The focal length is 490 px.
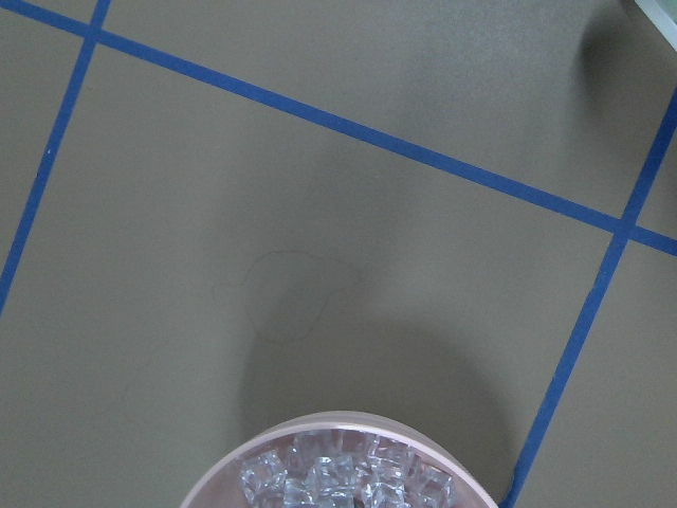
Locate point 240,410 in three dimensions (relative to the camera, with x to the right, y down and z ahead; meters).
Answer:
(-0.073, 0.115, 0.358)

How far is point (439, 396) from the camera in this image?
343mm

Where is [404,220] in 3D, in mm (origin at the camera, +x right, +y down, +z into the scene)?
(45, -22, 341)

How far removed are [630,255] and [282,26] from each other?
0.936 feet

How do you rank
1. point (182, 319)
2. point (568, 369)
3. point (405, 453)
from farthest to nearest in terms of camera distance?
point (182, 319)
point (568, 369)
point (405, 453)

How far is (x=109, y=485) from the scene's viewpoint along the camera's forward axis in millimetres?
371

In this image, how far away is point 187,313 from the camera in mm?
359

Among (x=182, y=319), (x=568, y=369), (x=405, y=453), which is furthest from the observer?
(x=182, y=319)

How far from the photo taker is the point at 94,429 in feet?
1.214

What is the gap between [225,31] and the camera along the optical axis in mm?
349

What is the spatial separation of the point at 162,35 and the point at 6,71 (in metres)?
0.125

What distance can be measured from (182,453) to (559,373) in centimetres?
27.7

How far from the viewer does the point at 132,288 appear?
0.363 m

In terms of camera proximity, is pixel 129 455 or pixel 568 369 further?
pixel 129 455

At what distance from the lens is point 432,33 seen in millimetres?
335

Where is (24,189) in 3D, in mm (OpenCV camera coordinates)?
(-238, -47, 368)

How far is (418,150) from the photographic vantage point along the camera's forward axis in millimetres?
339

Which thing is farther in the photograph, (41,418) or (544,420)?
(41,418)

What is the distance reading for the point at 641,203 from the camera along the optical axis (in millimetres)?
325

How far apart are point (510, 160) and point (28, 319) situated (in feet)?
1.226

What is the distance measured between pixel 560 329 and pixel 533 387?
44 mm

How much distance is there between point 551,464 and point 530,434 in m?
0.025

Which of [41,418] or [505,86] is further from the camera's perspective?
[41,418]
